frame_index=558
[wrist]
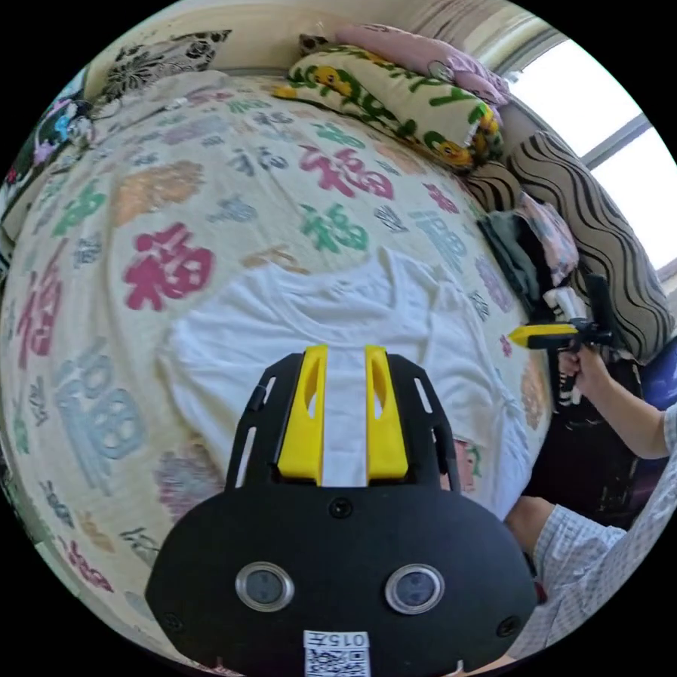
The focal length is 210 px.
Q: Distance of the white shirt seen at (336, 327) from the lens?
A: around 11.0 in
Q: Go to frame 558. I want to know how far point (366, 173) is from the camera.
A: around 16.9 in
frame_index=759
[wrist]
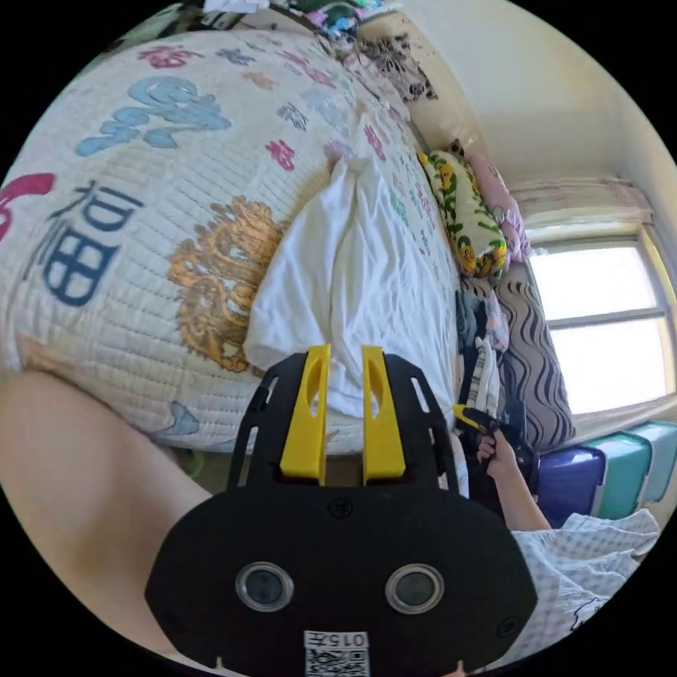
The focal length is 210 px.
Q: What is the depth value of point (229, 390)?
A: around 6.4 in
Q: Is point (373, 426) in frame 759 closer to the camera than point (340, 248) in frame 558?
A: yes
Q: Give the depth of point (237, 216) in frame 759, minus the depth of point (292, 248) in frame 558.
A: -4.6 in
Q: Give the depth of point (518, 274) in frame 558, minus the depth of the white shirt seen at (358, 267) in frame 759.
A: 8.5 in
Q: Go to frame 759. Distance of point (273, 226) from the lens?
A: around 8.3 in
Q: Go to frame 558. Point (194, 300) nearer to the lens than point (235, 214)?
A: yes
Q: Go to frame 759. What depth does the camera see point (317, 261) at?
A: around 9.7 in
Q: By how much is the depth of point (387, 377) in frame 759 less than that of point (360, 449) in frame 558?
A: 5.7 in
